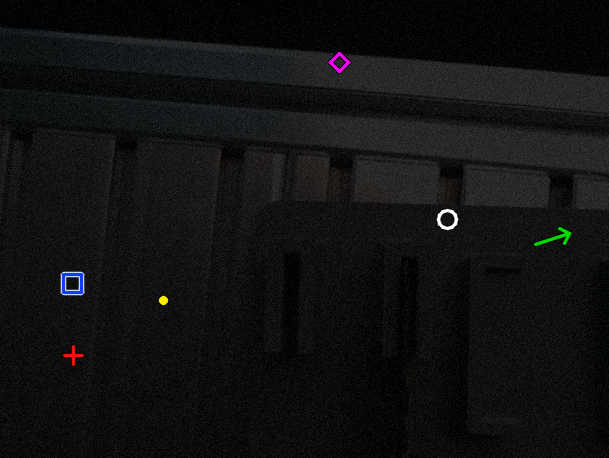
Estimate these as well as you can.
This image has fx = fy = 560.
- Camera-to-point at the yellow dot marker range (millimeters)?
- I'd estimate 202 mm.
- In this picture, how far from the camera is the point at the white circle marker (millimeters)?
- 188 mm from the camera.
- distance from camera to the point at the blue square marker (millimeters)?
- Estimated at 206 mm.
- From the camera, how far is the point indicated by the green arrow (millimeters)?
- About 184 mm.
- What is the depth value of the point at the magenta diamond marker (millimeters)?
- The point at the magenta diamond marker sits about 201 mm away.
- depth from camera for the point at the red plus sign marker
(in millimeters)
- 204 mm from the camera.
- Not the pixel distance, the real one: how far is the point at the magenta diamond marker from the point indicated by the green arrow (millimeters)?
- They're about 101 mm apart.
